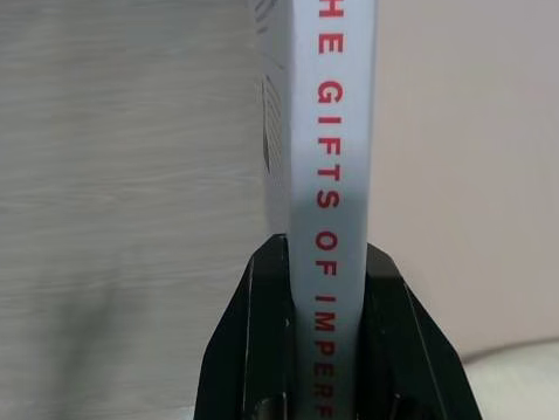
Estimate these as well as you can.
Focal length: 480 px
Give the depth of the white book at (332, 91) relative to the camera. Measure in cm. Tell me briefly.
From the viewpoint of this photo, the white book at (332, 91) is 6.6cm away.
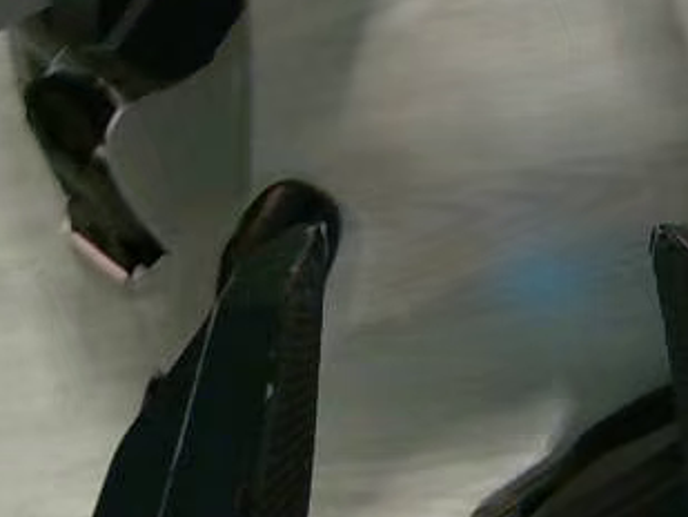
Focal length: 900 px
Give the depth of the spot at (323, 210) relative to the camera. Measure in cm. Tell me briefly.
From the viewpoint of this photo, the spot at (323, 210) is 58.5cm away.
